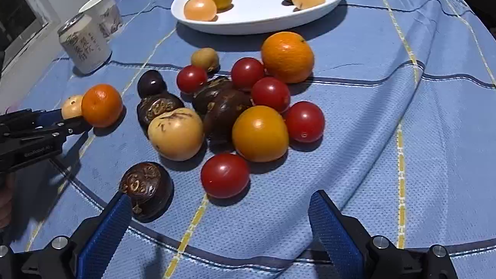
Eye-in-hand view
[request] Do you know how wide the red tomato @ column 225, row 174 is?
A) 31 mm B) 15 mm
[reply] A)
[request] Width of the tan round fruit @ column 176, row 132 please.
A) 68 mm B) 39 mm C) 121 mm
[reply] B)
[request] For this image, determine the depth of the dark wrinkled fruit @ column 146, row 183.
A) 93 mm B) 262 mm C) 156 mm
[reply] C)
